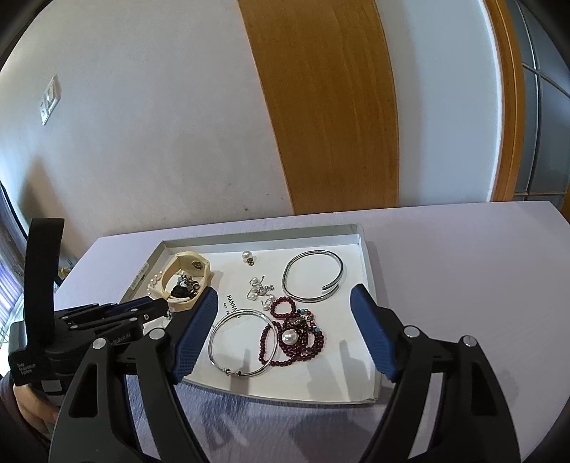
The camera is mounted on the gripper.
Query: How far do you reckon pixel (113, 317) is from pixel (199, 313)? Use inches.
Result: 4 in.
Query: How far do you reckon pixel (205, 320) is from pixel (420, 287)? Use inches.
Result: 8 in.
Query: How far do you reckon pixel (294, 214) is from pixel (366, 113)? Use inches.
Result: 8 in.
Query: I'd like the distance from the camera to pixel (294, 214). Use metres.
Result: 0.36 m.
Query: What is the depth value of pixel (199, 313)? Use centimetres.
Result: 9 cm.
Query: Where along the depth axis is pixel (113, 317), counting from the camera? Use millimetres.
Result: 121 mm.
